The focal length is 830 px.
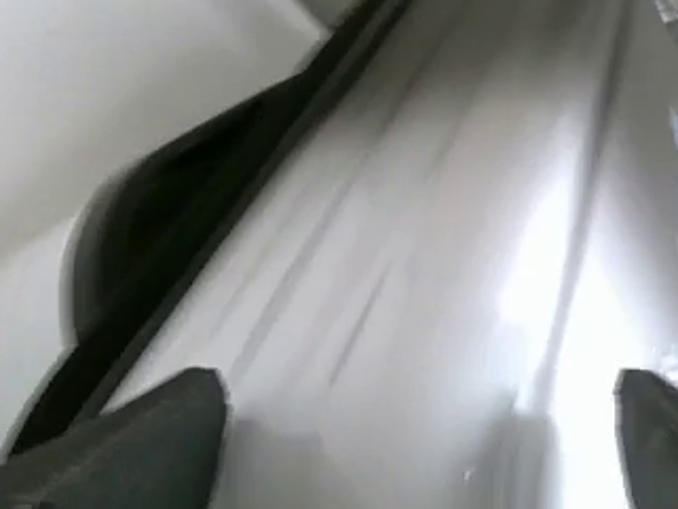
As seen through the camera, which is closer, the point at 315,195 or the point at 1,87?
the point at 315,195

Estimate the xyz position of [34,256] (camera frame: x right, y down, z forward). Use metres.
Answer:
(-0.119, 0.001, 0.347)

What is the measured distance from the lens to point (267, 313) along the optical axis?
0.171m

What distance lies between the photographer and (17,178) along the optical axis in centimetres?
35.2

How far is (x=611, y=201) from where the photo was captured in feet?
0.680

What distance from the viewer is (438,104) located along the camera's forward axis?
22.5cm

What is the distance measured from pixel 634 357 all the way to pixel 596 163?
51 mm

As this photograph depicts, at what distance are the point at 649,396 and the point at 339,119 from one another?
0.453ft

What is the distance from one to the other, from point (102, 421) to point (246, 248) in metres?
0.081

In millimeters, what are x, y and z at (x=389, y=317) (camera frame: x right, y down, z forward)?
(11, 13, 175)

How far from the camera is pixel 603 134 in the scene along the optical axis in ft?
0.713

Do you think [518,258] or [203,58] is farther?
[203,58]

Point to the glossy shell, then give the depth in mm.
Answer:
(467,201), 184 mm

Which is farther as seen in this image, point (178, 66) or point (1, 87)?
point (178, 66)

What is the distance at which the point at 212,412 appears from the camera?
0.145m

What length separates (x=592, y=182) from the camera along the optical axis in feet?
0.660

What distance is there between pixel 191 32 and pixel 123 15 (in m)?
0.043

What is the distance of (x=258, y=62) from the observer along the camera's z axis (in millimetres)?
494
